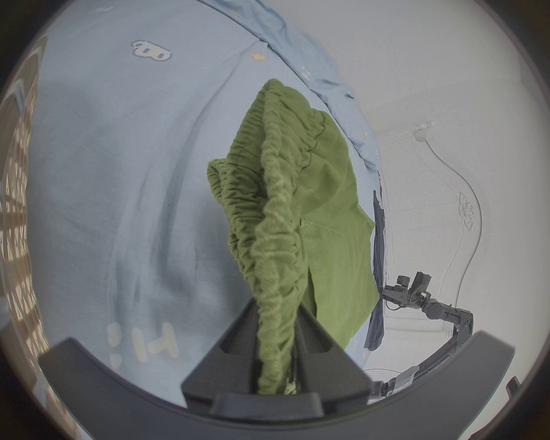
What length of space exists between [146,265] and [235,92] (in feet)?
0.626

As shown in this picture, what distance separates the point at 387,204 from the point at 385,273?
17.88 inches

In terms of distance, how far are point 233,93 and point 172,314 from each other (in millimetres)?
215

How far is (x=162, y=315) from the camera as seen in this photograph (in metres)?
0.068

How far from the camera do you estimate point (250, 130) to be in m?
0.068

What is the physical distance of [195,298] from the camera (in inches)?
3.47

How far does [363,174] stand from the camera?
21.97 inches

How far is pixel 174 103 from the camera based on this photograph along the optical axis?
89mm

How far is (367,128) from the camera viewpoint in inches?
21.17

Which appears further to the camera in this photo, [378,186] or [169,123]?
[378,186]

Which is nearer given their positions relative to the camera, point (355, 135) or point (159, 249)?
point (159, 249)

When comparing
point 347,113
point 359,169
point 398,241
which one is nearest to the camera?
point 347,113

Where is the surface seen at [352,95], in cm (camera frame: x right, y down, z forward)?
(33.1, -53.1, 46.8)

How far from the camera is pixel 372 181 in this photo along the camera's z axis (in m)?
0.701

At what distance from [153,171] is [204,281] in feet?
0.271

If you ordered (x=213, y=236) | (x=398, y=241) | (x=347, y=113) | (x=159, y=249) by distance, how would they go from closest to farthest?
1. (x=159, y=249)
2. (x=213, y=236)
3. (x=347, y=113)
4. (x=398, y=241)

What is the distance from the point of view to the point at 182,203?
9.2 cm

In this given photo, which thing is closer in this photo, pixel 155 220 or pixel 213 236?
pixel 155 220

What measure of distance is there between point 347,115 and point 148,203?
0.594m

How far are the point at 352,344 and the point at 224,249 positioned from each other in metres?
0.429

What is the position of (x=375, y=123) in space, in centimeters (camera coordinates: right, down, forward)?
(96.9, -92.8, 109.7)

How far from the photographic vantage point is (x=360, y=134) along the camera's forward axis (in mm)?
490

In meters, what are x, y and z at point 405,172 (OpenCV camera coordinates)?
(0.902, -0.333, 0.796)
